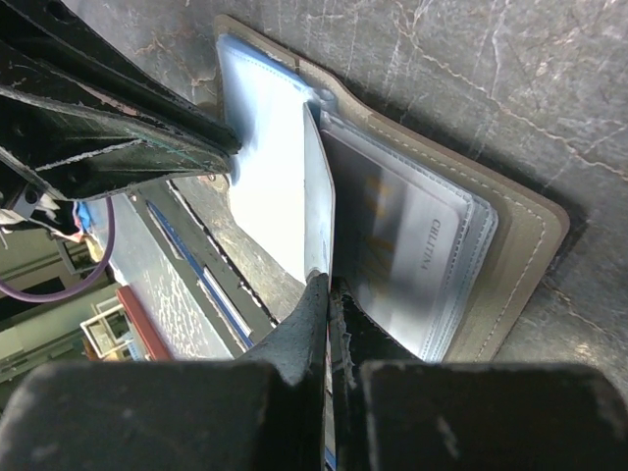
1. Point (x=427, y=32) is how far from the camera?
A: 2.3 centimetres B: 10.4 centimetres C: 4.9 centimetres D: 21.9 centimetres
B: 10.4 centimetres
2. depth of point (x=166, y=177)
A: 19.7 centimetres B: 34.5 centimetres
A: 19.7 centimetres
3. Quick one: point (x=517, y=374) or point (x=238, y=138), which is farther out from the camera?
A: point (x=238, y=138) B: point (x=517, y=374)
A: point (x=238, y=138)
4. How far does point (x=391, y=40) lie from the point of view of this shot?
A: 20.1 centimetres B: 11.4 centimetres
B: 11.4 centimetres
